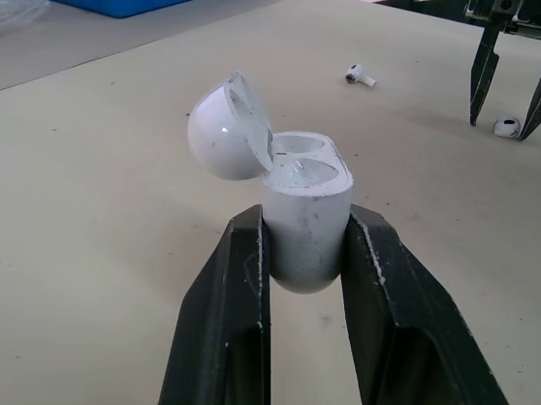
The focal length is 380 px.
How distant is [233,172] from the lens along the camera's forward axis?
77 mm

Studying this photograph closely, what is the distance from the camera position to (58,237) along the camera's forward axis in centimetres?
16.0

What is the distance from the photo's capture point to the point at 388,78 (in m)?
0.34

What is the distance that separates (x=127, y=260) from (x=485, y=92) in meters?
0.26

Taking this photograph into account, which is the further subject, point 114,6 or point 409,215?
point 114,6

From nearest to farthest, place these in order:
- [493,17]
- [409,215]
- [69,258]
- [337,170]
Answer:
1. [337,170]
2. [69,258]
3. [409,215]
4. [493,17]

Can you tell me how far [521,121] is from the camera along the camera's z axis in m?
0.29

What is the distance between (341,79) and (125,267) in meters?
0.25

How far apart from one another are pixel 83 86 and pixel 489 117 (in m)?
0.30

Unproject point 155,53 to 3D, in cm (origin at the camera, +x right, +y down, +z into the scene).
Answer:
(-10.2, -13.3, 33.7)

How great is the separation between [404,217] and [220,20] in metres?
0.35

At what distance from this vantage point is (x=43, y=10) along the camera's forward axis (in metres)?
0.36

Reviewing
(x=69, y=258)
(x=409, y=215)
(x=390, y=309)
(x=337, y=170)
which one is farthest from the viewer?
(x=409, y=215)

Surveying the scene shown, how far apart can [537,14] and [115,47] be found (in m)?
0.32

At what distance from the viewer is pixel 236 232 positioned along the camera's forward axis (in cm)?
7.8

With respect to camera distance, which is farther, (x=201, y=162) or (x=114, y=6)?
(x=114, y=6)

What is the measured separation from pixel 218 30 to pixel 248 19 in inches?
2.55

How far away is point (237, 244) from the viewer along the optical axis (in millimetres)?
75

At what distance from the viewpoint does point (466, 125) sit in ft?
0.92

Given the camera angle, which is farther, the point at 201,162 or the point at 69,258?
the point at 69,258

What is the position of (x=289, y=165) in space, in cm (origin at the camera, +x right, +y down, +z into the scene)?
(0.4, -0.8, 8.4)

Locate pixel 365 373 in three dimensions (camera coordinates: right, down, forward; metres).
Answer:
(0.017, 0.031, 0.071)

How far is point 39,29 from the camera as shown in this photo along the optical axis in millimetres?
356
